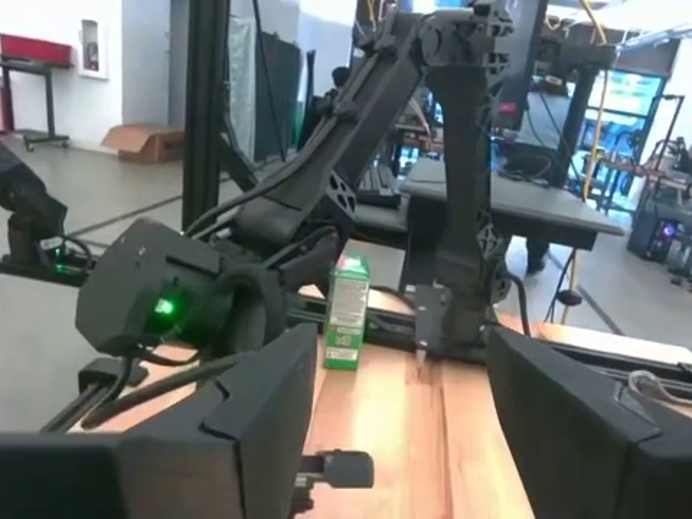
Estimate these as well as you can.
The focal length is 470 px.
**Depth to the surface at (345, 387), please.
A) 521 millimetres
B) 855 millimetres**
A

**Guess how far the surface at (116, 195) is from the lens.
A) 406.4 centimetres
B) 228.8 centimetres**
A

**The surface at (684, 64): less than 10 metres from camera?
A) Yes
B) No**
A

